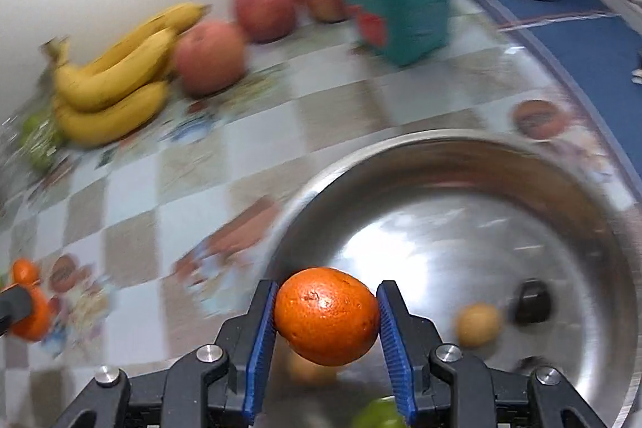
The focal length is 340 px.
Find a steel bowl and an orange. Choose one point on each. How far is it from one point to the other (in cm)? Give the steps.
Steel bowl: pixel (460, 217), depth ≈ 20.2 cm
Orange: pixel (326, 312), depth ≈ 9.9 cm
Offset in the image plane ≈ 8.8 cm
Depth offset = 20.2 − 9.9 = 10.3 cm
Distance = √(offset in the image plane² + depth offset²) = √(8.8² + 10.3²) = 13.5 cm
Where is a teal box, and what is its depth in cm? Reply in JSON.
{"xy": [407, 23], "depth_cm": 23.3}
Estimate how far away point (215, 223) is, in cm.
23.9
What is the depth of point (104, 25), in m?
0.331
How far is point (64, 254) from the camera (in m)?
0.264
